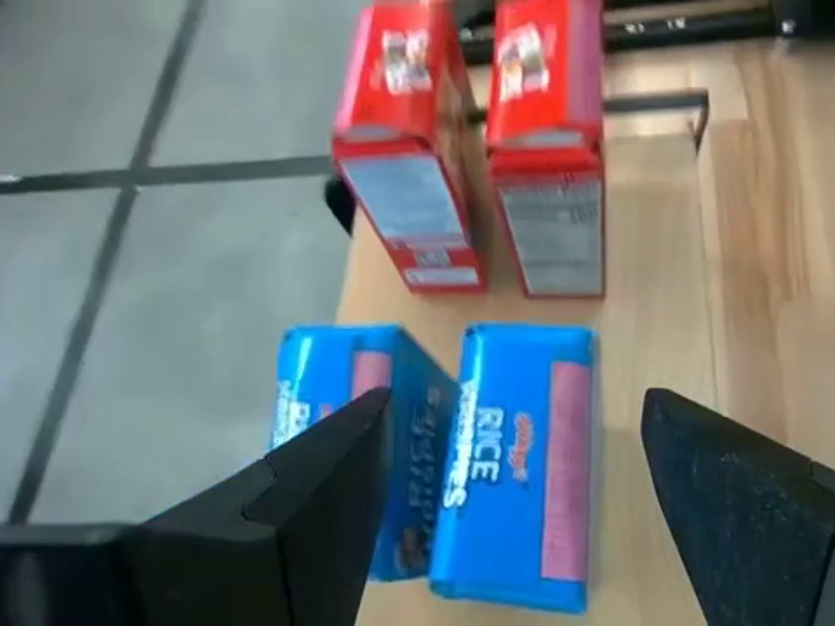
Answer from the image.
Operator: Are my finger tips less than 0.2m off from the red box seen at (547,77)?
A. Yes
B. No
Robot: A
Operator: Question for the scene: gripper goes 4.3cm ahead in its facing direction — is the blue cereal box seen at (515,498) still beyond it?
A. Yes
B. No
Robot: B
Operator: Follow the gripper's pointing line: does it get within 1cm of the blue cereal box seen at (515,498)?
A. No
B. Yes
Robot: A
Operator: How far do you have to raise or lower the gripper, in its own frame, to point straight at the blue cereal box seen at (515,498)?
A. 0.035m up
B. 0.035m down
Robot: B
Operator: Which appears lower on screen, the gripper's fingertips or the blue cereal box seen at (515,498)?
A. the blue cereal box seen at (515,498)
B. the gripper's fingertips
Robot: A
